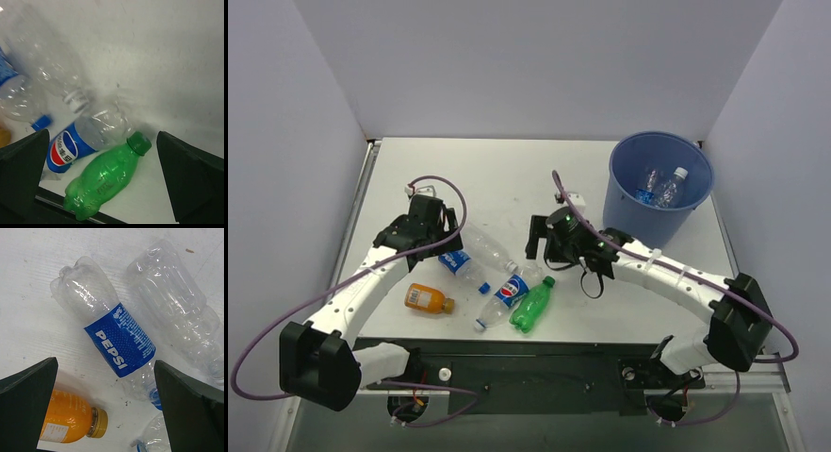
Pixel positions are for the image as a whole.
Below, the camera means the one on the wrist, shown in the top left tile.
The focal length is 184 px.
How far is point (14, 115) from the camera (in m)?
0.309
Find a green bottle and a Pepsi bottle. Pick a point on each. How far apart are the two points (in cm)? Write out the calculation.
Green bottle: pixel (108, 179), depth ≈ 24.2 cm
Pepsi bottle: pixel (75, 144), depth ≈ 25.2 cm
Gap in the image plane ≈ 6.3 cm
Depth gap = 25.2 − 24.2 = 1.0 cm
Total distance = √(gap in the image plane² + depth gap²) = √(6.3² + 1.0²) = 6.4 cm
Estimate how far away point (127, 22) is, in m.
0.263
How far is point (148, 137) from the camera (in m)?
0.273
